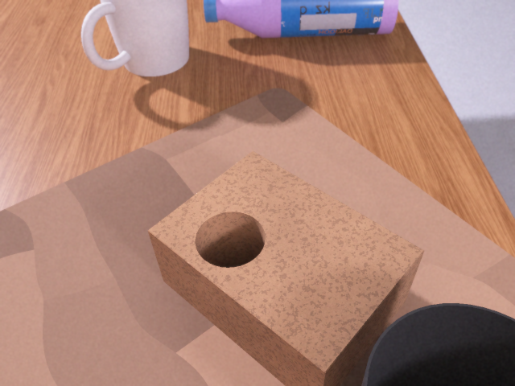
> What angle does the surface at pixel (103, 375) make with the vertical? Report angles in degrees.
90°.
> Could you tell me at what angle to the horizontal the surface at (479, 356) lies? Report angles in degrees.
87°.
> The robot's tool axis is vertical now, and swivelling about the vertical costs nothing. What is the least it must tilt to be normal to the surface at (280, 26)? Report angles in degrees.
75°.
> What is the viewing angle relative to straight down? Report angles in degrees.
43°.
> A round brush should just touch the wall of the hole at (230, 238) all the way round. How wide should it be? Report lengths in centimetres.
4.0 centimeters.
